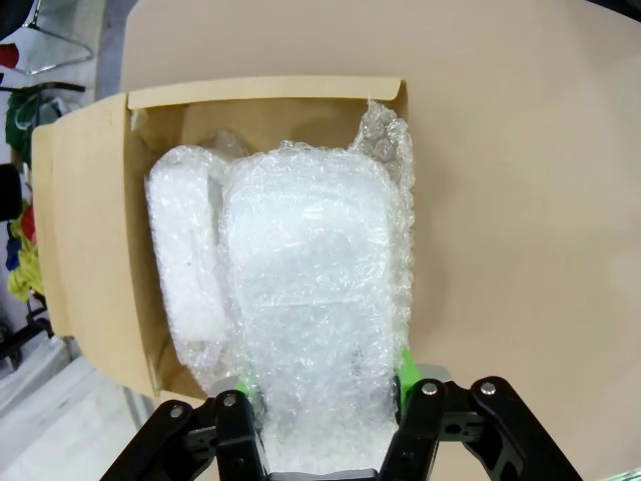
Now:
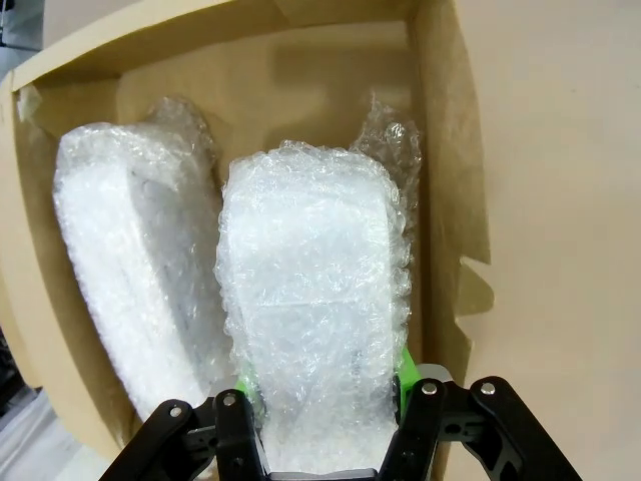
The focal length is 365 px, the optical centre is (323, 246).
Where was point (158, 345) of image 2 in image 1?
[206, 291]
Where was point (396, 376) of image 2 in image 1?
on the gripper
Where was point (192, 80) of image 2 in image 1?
[243, 120]
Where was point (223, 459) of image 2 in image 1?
on the gripper
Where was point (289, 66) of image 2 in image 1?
[311, 122]
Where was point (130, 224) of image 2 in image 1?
[204, 211]
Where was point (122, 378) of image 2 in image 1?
[171, 315]
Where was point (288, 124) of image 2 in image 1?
hidden
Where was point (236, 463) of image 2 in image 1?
on the gripper
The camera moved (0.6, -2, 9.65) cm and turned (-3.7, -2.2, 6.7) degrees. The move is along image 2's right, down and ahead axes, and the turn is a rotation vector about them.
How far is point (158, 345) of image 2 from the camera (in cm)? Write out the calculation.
Match in image 1: (206, 291)
Lens distortion: too large to triangulate
Depth by eye ≈ 14.7 cm
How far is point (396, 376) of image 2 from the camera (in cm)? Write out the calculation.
Match in image 1: it moves with the camera, so can't triangulate
Depth by eye ≈ 11.6 cm
